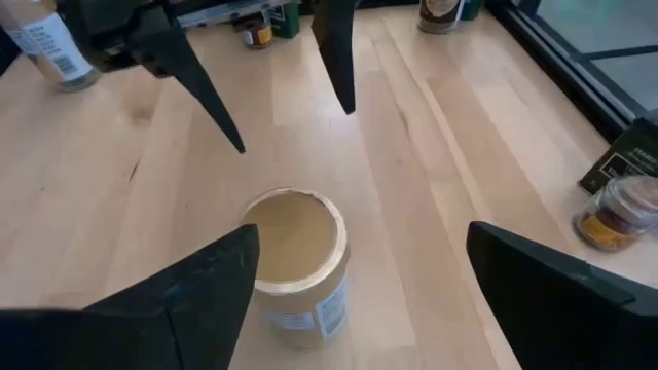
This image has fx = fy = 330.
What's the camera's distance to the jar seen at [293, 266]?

15.4 cm

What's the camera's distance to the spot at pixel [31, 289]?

26.6 cm

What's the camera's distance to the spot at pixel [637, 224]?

23.3 cm

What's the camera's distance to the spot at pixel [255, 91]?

41.1 cm

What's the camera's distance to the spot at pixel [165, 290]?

6.5 cm

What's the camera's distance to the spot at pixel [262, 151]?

34.8 cm

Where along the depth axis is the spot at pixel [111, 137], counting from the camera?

37.3 cm

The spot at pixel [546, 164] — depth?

31.9 cm

